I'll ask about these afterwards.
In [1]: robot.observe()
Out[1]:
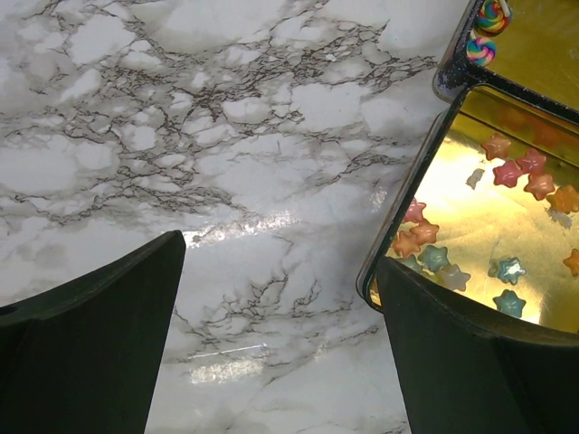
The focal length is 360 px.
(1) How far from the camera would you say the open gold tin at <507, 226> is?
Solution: 27.6 centimetres
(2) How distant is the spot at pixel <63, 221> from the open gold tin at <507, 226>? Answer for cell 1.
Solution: 36.4 centimetres
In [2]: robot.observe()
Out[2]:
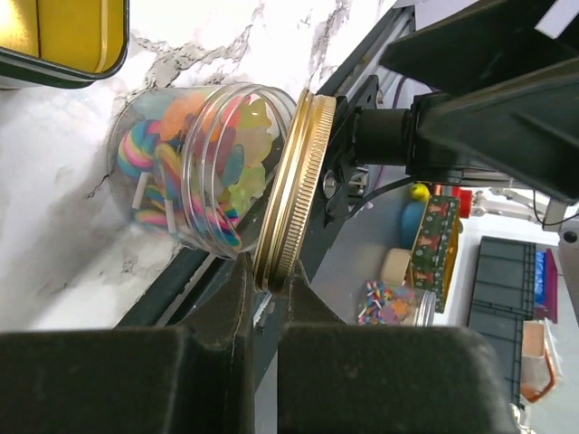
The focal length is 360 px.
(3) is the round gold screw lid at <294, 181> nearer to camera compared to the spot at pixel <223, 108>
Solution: yes
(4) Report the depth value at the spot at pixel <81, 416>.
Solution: 2.9 centimetres
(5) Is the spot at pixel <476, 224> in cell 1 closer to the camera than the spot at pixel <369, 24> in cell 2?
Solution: yes
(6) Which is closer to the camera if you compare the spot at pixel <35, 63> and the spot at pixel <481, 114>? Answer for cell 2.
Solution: the spot at pixel <35, 63>
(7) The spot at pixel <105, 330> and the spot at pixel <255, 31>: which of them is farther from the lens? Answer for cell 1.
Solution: the spot at pixel <255, 31>
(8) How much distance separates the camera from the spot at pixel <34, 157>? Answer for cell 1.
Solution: 30.2 centimetres
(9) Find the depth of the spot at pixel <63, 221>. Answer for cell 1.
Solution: 29.8 centimetres
